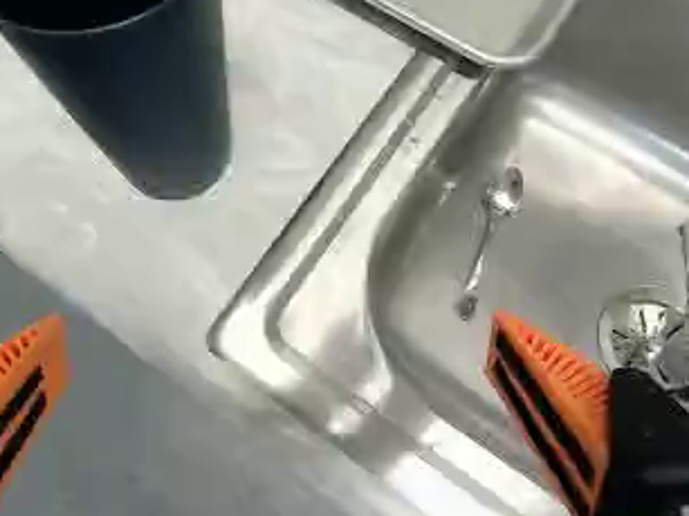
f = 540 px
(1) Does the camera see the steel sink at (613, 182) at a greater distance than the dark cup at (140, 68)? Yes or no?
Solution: yes
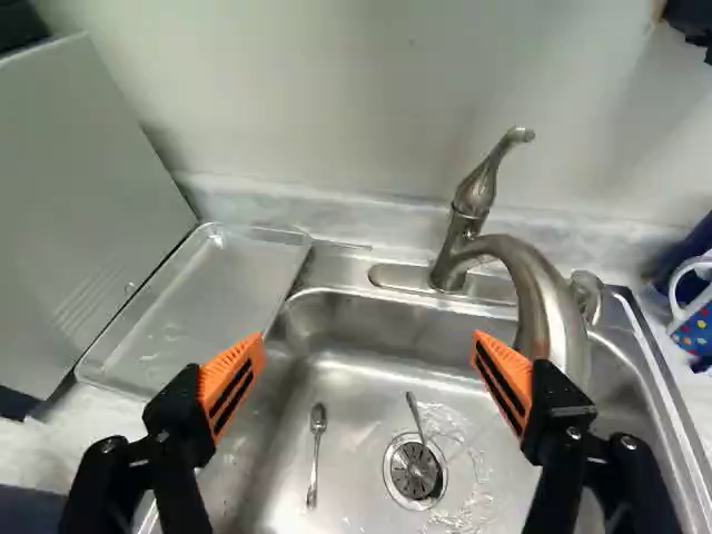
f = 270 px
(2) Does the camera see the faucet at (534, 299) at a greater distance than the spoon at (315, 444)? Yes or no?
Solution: no
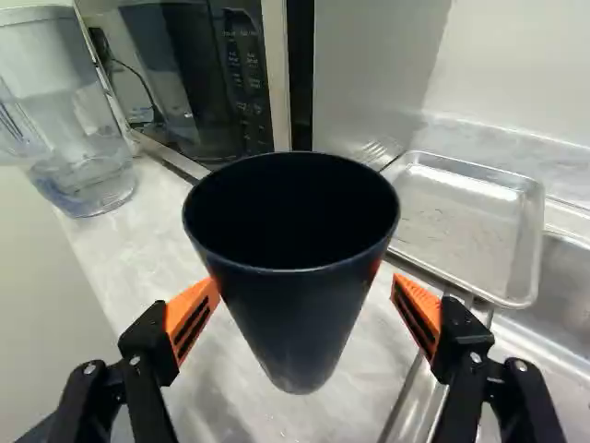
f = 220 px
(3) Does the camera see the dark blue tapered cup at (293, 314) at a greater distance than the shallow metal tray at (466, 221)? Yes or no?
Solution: no
